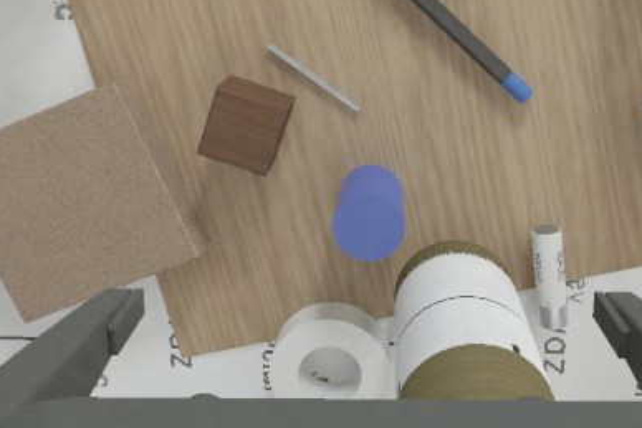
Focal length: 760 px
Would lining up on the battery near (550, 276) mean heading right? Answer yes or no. yes
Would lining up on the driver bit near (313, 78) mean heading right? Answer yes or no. no
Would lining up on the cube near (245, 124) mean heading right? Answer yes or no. no
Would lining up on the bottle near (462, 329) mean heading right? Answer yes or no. yes
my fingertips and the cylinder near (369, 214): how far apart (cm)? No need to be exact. around 19 cm
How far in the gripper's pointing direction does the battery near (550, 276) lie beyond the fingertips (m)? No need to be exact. around 0.21 m
